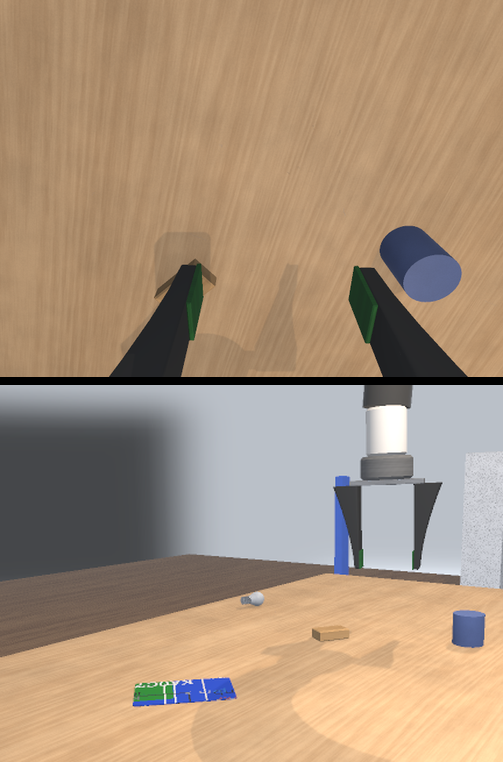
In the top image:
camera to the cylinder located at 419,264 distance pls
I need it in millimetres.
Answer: Looks like 174 mm.
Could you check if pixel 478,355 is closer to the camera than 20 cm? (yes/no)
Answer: no
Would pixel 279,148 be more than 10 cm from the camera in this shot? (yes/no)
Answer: yes
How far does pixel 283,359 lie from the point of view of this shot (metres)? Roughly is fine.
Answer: Estimated at 0.25 m.
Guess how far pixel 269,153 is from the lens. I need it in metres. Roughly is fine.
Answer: Looks like 0.19 m.
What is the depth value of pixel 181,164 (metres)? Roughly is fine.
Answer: 0.19 m, roughly.
